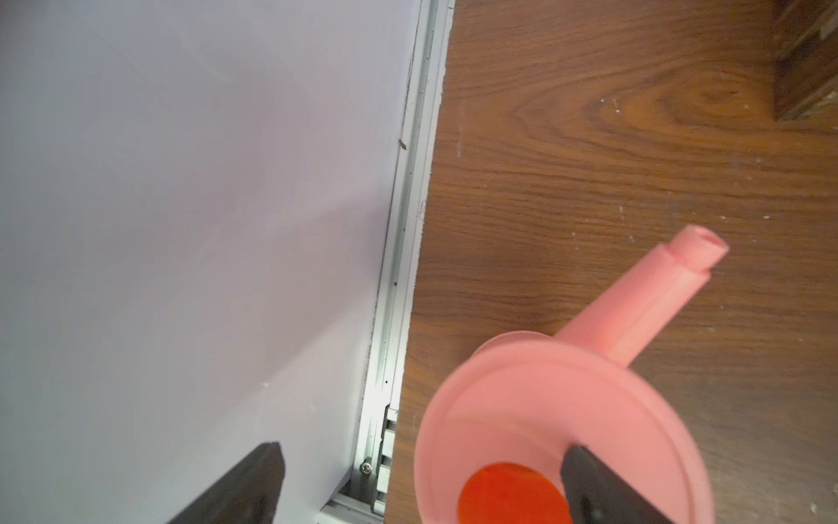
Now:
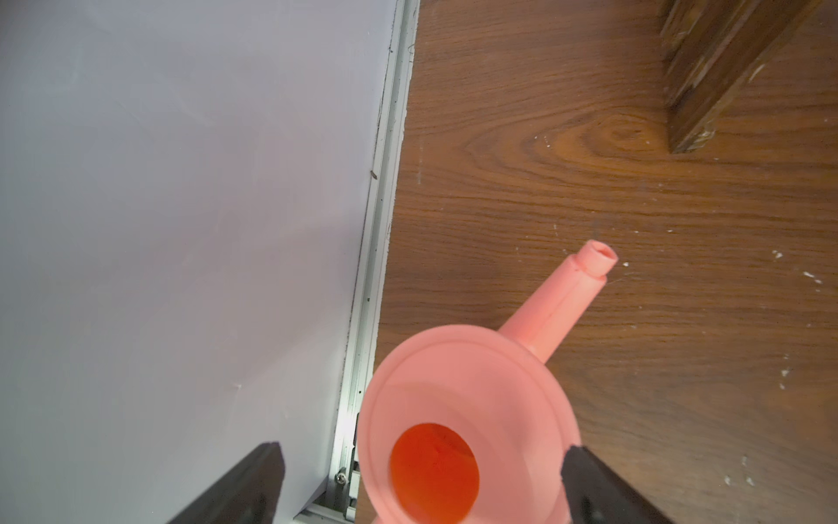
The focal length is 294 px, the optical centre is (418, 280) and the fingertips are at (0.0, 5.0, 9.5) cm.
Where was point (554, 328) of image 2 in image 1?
[640, 333]
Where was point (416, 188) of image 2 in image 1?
[456, 161]
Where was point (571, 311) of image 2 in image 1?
[662, 313]
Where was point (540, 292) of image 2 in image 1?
[618, 288]
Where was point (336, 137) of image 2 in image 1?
[364, 100]
